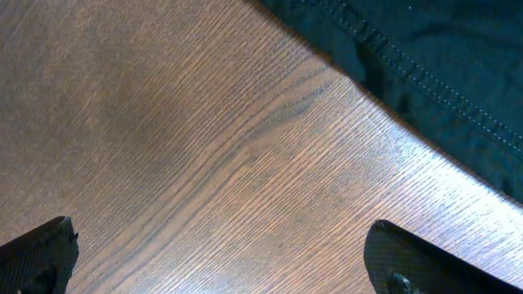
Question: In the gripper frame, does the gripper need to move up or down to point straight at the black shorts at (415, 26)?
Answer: up

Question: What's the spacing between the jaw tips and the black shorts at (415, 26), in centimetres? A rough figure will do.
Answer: around 16 centimetres

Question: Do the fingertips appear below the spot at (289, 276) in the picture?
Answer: no

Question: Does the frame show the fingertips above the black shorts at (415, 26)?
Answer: no

